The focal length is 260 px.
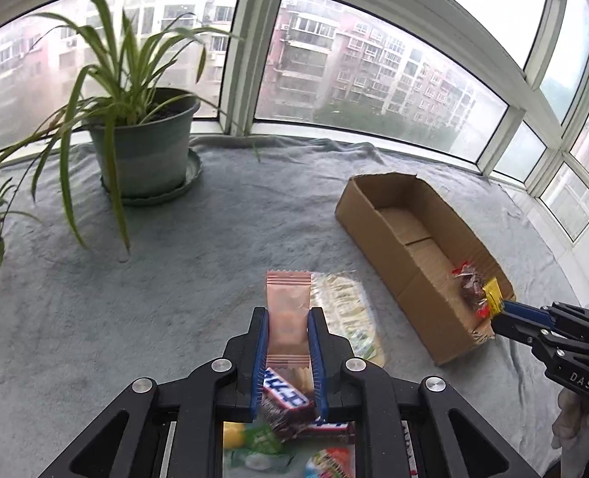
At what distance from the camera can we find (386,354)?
0.237 metres

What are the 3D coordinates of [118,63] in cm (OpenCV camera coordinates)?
(-17.5, -18.0, 17.4)

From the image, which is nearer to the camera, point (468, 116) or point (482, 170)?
point (468, 116)

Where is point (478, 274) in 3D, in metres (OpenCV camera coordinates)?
(0.281, 0.051, 0.323)

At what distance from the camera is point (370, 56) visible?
0.431 meters

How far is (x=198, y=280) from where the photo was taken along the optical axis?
245 millimetres

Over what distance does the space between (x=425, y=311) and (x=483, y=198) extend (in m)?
0.613

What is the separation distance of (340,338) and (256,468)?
0.146 m

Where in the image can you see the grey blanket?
(59, 305)

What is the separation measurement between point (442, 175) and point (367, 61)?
0.366 meters

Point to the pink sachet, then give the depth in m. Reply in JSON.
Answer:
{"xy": [287, 310], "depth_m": 0.120}

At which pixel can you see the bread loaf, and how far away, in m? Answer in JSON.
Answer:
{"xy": [347, 305], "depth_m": 0.222}

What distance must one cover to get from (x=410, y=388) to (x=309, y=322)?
55 millimetres

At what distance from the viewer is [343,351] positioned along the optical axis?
0.087 m

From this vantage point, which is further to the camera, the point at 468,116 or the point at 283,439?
the point at 468,116

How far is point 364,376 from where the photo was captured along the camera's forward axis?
0.069 m

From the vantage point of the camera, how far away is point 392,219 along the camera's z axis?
39.2 cm

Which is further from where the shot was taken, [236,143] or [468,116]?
[468,116]

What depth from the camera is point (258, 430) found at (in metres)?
0.145

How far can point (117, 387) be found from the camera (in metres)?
0.151
